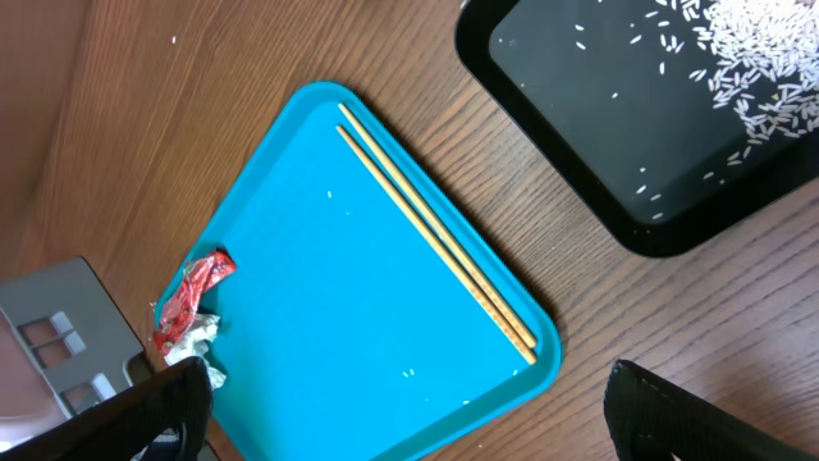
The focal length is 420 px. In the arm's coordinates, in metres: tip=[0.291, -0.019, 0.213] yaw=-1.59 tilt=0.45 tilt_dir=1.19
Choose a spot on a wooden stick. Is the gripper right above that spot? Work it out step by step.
Wooden stick: pixel (405, 186)
Going straight down, the gripper lands at: (539, 200)
Offset right in the picture ≈ -0.101 m
Offset up in the picture ≈ 0.003 m
Picture right, in the arm's axes = (cos(yaw), sin(yaw)) = (cos(-1.59), sin(-1.59)) = (-0.019, -1.000)
Picture up, in the arm's axes = (-sin(yaw), cos(yaw)) = (1.000, -0.019)
Move = offset right × picture right + offset up × picture up = -0.101 × (-0.019, -1.000) + 0.003 × (1.000, -0.019) = (0.005, 0.101) m
New position = tip + move = (0.291, -0.019) + (0.005, 0.101) = (0.296, 0.082) m
Distance to move = √(0.005² + 0.101²) = 0.101 m
Lined up (within 0.02 m)? 0.101 ≥ 0.02, so no
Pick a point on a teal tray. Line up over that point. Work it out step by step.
Teal tray: pixel (367, 359)
Going straight down, the gripper lands at: (539, 200)
Offset right in the picture ≈ -0.141 m
Offset up in the picture ≈ -0.166 m
Picture right, in the arm's axes = (cos(yaw), sin(yaw)) = (cos(-1.59), sin(-1.59)) = (-0.019, -1.000)
Picture up, in the arm's axes = (-sin(yaw), cos(yaw)) = (1.000, -0.019)
Move = offset right × picture right + offset up × picture up = -0.141 × (-0.019, -1.000) + (-0.166) × (1.000, -0.019) = (-0.163, 0.144) m
New position = tip + move = (0.291, -0.019) + (-0.163, 0.144) = (0.128, 0.125) m
Distance to move = √((-0.163)² + 0.144²) = 0.217 m
Lined up before the move (within 0.02 m)? 0.217 ≥ 0.02, so no
